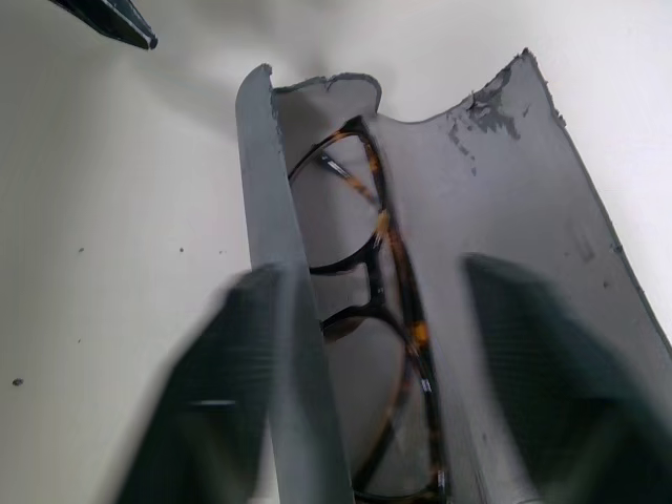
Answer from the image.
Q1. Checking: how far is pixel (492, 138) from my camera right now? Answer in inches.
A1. 6.5

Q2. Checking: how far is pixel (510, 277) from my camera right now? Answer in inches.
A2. 3.2

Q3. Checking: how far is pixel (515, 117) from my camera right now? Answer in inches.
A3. 6.3

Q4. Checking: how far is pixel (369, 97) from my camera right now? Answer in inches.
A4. 7.2

